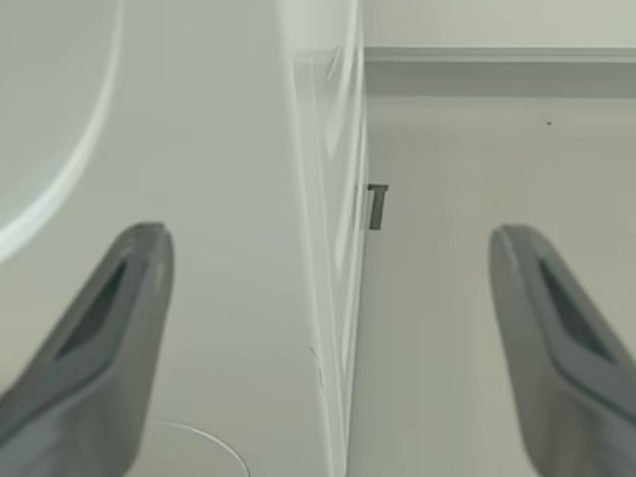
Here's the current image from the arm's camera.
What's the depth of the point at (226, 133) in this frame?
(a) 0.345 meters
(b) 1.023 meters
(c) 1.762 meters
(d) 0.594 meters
(a)
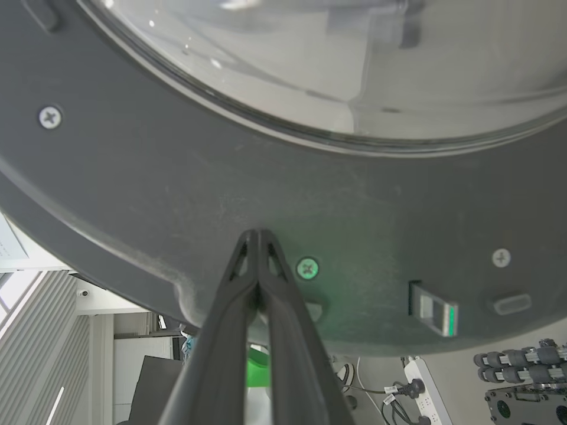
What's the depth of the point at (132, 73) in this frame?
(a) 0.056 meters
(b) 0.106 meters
(b)
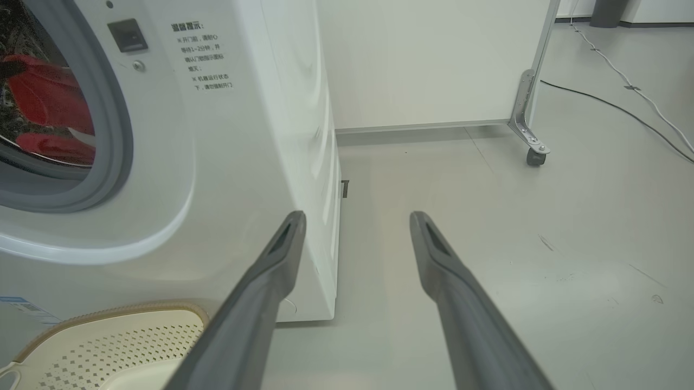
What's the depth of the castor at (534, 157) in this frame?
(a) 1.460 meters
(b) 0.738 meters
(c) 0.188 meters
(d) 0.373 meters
(b)
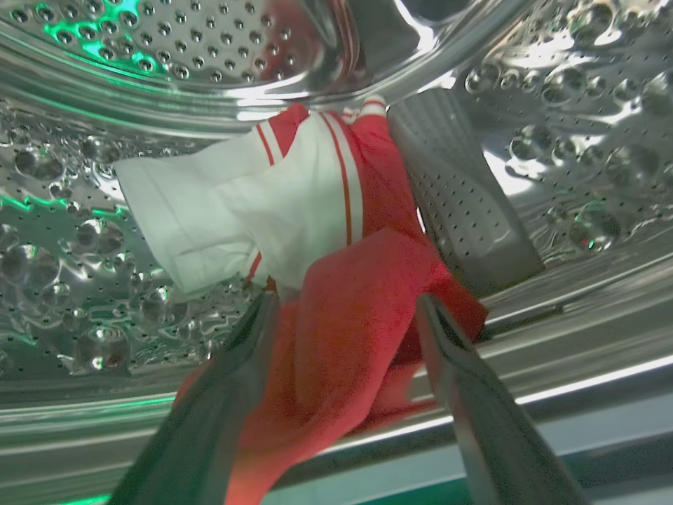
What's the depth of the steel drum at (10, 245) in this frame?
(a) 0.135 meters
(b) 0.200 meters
(b)
